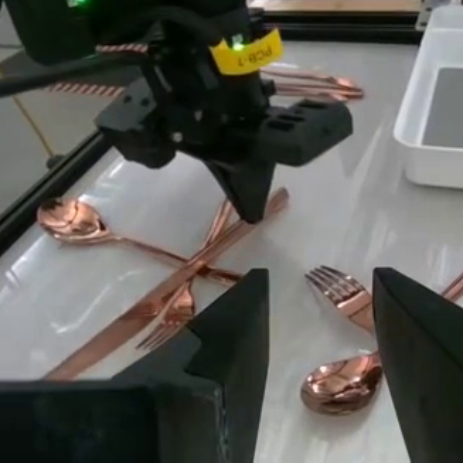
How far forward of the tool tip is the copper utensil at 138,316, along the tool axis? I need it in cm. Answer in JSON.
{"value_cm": 17.8}
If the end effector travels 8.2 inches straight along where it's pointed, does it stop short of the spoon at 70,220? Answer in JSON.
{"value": true}
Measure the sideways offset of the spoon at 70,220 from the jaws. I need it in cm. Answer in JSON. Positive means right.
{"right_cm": -19.3}
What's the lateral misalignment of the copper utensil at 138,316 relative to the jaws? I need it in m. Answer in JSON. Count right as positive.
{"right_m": -0.113}
